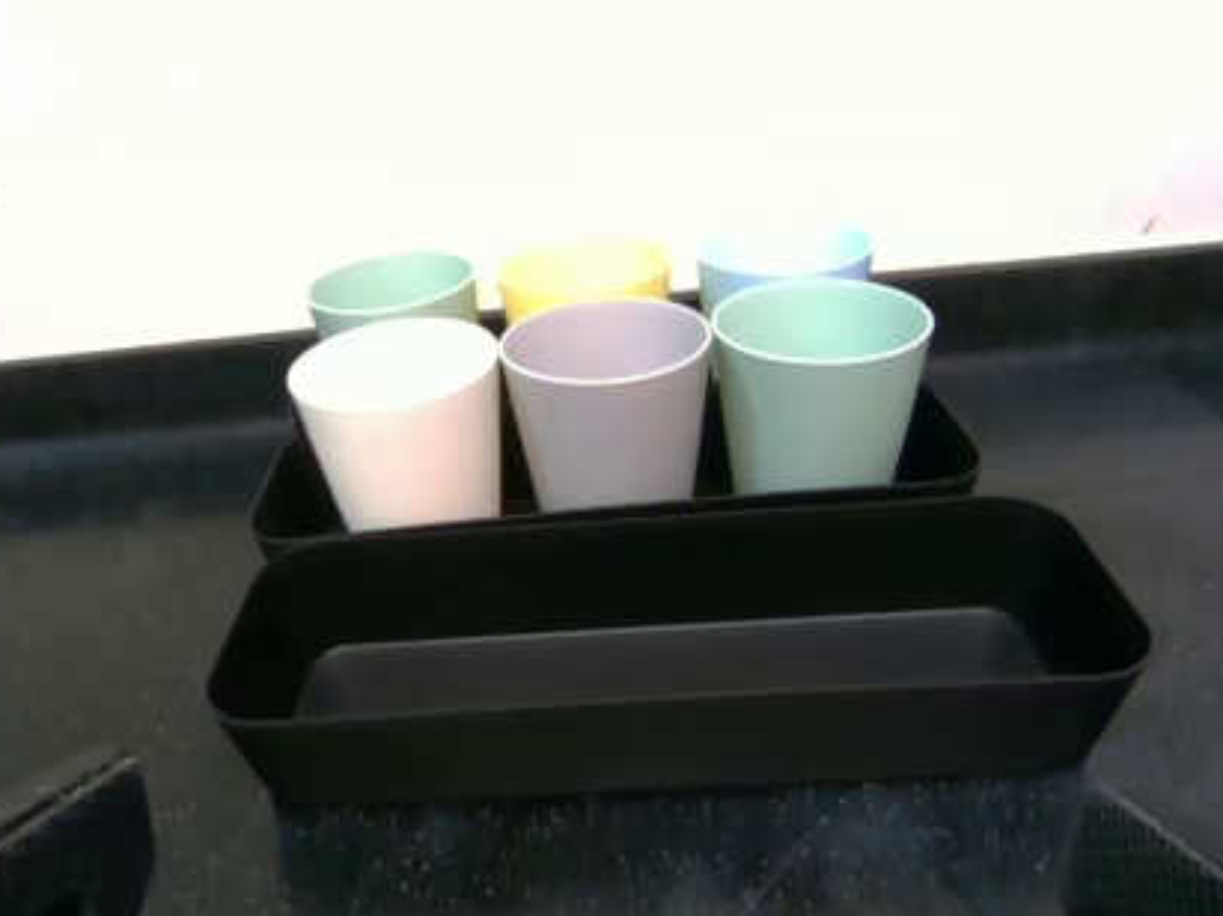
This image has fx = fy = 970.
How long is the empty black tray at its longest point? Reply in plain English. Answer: It's 0.267 meters long.
